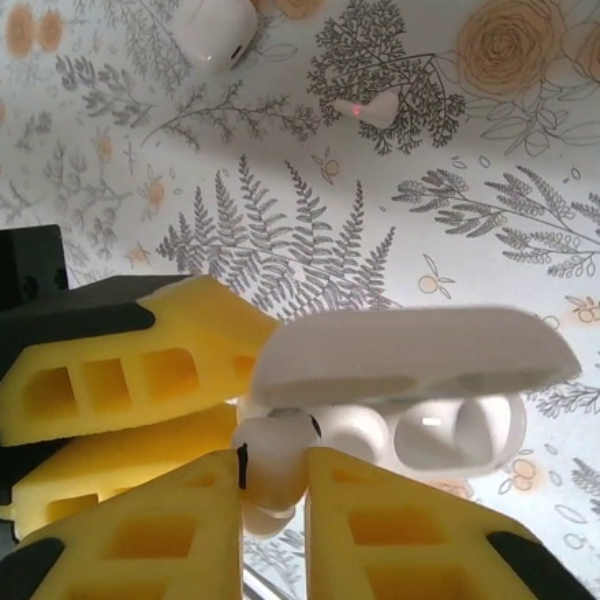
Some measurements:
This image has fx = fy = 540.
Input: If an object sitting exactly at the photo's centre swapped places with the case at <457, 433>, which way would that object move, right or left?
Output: right
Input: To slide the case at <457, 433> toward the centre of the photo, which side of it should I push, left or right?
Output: right
